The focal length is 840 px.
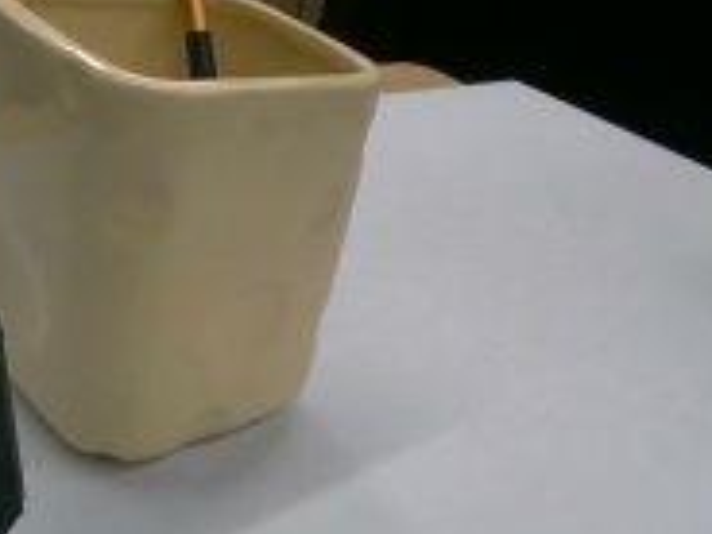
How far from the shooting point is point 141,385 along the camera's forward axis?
214mm

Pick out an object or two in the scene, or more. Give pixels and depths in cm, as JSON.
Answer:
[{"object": "cream square cup", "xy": [164, 199], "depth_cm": 18.9}]

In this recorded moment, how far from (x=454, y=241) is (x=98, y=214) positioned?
0.815 ft

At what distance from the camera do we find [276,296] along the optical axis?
229mm

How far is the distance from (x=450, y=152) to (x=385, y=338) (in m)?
0.227

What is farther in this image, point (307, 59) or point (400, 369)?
point (400, 369)

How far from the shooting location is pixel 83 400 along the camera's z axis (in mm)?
217

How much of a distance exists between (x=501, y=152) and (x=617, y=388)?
0.803 feet

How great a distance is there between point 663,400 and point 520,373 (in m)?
0.060

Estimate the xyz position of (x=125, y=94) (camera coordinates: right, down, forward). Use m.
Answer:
(-0.048, -0.035, 0.177)

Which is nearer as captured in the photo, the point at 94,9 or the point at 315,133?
the point at 315,133

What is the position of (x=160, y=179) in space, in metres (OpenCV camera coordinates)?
(-0.043, -0.019, 0.186)

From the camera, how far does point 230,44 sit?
0.263 metres

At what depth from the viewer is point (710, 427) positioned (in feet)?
1.053

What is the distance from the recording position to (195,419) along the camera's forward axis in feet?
0.767

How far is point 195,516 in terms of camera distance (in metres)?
0.223

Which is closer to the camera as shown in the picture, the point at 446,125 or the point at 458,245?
the point at 458,245

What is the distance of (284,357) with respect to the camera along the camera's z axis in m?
0.247
